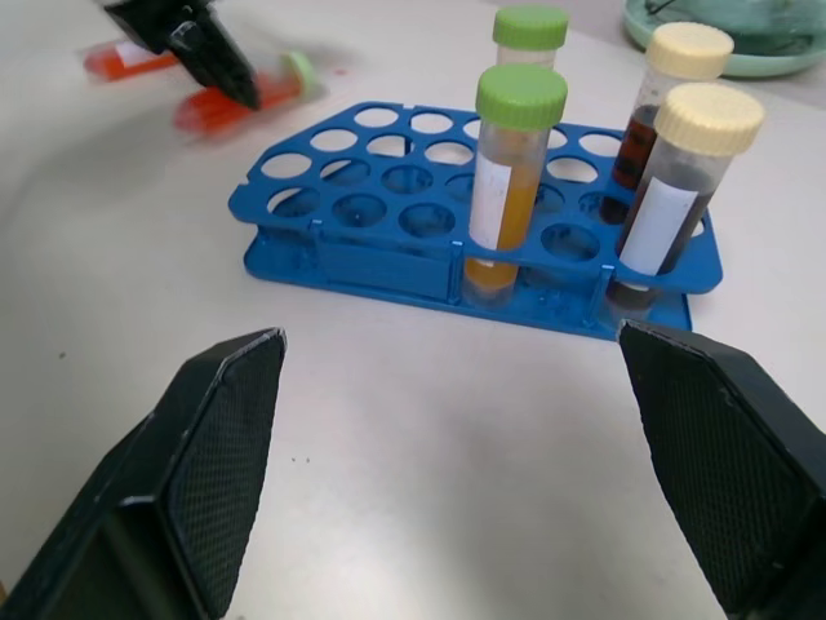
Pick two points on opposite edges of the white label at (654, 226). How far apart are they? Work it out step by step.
Real span ≈ 1.7 cm
Endpoints: (636, 218), (675, 235)
Span in the image = √((675 - 636)² + (235 - 218)²) = 43 px
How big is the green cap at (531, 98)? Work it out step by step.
Real span ≈ 3.2 cm
Endpoints: (477, 90), (564, 103)
Span in the image = √((564 - 477)² + (103 - 90)²) = 88 px
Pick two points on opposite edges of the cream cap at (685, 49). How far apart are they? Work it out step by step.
Real span ≈ 3.3 cm
Endpoints: (649, 43), (728, 58)
Span in the image = √((728 - 649)² + (58 - 43)²) = 80 px
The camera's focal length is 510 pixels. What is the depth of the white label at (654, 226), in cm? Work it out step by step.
Distance from the camera = focal length · real span / span in the image = 510 · 1.7 / 43 = 20.2 cm
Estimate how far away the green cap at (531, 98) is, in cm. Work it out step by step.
Distance from the camera = focal length · real span / span in the image = 510 · 3.2 / 88 = 18.5 cm
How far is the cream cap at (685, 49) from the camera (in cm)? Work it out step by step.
Distance from the camera = focal length · real span / span in the image = 510 · 3.3 / 80 = 21.0 cm
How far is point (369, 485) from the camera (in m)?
0.206
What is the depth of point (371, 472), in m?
0.210
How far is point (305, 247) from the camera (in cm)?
29.5
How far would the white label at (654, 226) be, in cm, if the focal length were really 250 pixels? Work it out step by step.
Distance from the camera = focal length · real span / span in the image = 250 · 1.7 / 43 = 9.9 cm
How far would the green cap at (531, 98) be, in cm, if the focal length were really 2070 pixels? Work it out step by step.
Distance from the camera = focal length · real span / span in the image = 2070 · 3.2 / 88 = 75.3 cm
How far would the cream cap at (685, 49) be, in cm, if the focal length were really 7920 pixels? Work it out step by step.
Distance from the camera = focal length · real span / span in the image = 7920 · 3.3 / 80 = 326.7 cm
